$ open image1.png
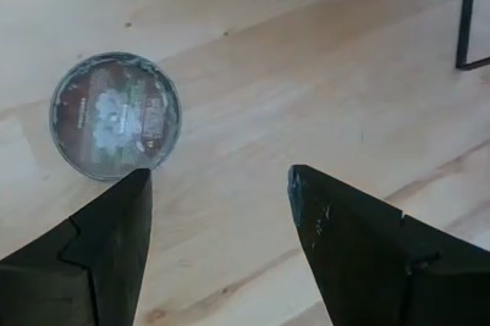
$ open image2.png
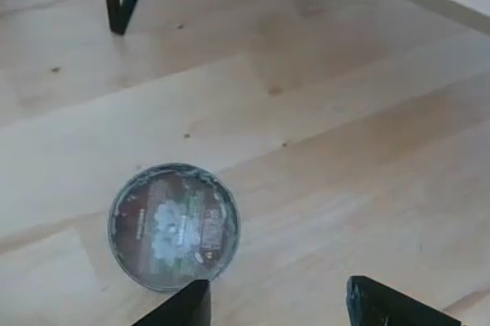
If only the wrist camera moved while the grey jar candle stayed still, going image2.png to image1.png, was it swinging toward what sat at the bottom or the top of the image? the bottom
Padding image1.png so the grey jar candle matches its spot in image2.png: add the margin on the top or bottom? top
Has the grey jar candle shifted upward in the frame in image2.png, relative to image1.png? no
